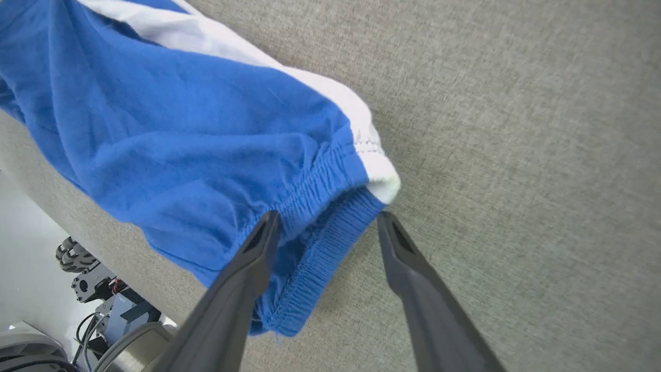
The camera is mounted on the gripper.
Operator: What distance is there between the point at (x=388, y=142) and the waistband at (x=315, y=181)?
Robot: 0.046 m
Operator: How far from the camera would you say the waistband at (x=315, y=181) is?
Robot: 0.112 m
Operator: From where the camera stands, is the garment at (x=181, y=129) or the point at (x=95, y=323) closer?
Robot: the garment at (x=181, y=129)
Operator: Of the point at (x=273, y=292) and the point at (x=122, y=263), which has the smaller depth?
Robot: the point at (x=273, y=292)
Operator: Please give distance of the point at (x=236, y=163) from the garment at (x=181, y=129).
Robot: 0.044 m
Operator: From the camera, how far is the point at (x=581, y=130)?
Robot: 0.112 m
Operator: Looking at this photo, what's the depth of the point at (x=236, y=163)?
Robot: 0.136 m
